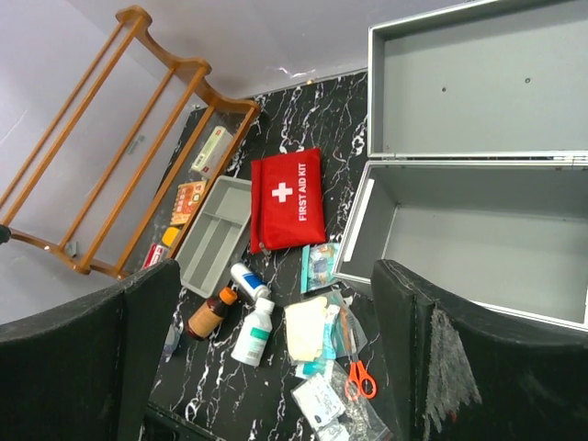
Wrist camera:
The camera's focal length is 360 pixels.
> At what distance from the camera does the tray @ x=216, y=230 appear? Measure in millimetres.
Approx. 717 millimetres.
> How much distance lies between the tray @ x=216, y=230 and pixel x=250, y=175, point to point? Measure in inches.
Approx. 5.6 inches.
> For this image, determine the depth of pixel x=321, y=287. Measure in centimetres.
Approx. 55.4 centimetres.
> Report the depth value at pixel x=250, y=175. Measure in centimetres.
Approx. 77.1 centimetres.
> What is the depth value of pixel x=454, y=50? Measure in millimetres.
Approx. 422 millimetres.
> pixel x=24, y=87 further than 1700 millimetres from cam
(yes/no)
No.
